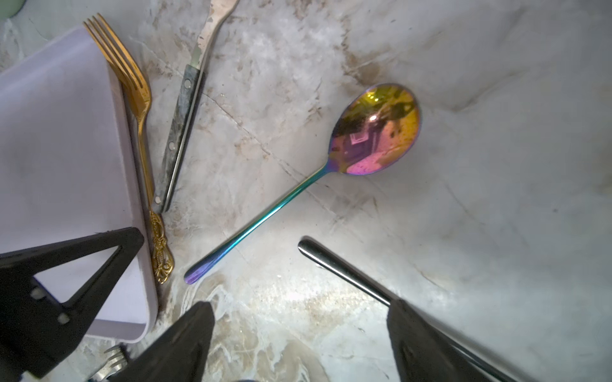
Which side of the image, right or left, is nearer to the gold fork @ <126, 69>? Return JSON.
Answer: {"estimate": "left"}
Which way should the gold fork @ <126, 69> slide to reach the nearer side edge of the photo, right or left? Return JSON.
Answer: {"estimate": "left"}
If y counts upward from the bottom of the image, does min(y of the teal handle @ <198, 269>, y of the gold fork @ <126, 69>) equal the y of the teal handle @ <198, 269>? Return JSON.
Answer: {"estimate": "yes"}
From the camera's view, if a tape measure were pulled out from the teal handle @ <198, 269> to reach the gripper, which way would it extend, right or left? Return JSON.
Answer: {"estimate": "right"}
